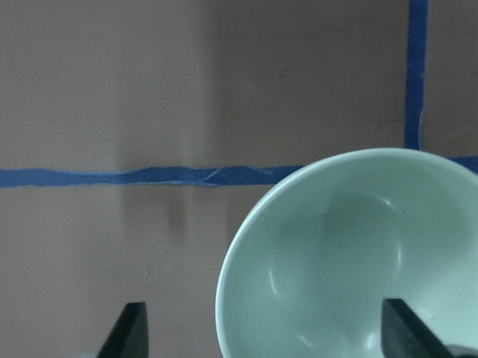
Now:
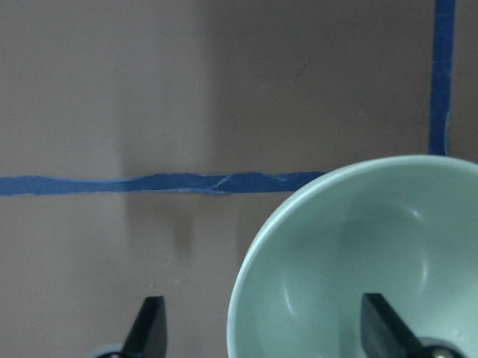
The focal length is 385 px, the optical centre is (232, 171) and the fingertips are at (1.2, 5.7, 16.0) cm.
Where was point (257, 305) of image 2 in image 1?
[244, 289]
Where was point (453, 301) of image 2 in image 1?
[427, 286]
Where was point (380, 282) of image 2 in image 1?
[360, 269]
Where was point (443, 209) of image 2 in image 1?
[416, 200]
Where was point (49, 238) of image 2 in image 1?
[50, 227]
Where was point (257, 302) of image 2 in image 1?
[244, 286]
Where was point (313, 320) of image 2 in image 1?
[298, 304]
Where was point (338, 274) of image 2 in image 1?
[321, 262]
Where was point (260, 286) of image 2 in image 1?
[247, 271]
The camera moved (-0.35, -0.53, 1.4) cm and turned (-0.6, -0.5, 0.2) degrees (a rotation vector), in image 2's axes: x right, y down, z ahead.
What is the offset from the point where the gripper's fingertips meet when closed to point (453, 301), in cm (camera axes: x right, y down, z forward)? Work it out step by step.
Same point in image 1: (427, 286)
Lens distortion: small
With the camera's turn undone = (427, 286) rotated by (0.6, 0.5, -0.2) degrees = (431, 281)
Disparity in x = 431 − 453 = -22 px
Pixels from centre = 431 − 232 = 199 px
Depth = (focal length × move right − pixels from centre × move ahead) / disparity = (385 × (-0.35) − 199 × 1.4) / (-22) = (-134.75 − 278.6) / (-22) = -413.35 / (-22) = 18.8 cm
Right of the camera = (x − centre x) × depth / focal length = (453 − 232) × 18.8 / 385 = 10.8 cm
Down from the camera = (y − centre y) × depth / focal length = (301 − 171) × 18.8 / 385 = 6.3 cm
Offset = (right, down, depth) − fingertips = (10.8, 6.3, 18.8) − (1.2, 5.7, 16.0) = (9.6, 0.6, 2.8) cm
Would closing now pinch that exact spot? no
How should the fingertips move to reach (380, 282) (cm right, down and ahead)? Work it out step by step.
Same point in image 1: (360, 269)
Lens distortion: small
With the camera's turn undone = (360, 269) rotated by (0.6, 0.5, -0.2) degrees = (364, 265)
Disparity in y = 265 − 282 = -17 px
Pixels from centre = 265 − 171 = 94 px
Depth = (focal length × move down − pixels from centre × move ahead) / disparity = (385 × (-0.53) − 94 × 1.4) / (-17) = (-204.05 − 131.6) / (-17) = -335.65 / (-17) = 19.7 cm
Right of the camera = (x − centre x) × depth / focal length = (380 − 232) × 19.7 / 385 = 7.6 cm
Down from the camera = (y − centre y) × depth / focal length = (282 − 171) × 19.7 / 385 = 5.7 cm
Offset = (right, down, depth) − fingertips = (7.6, 5.7, 19.7) − (1.2, 5.7, 16.0) = (6.4, 0.0, 3.7) cm
Would closing now pinch that exact spot? no
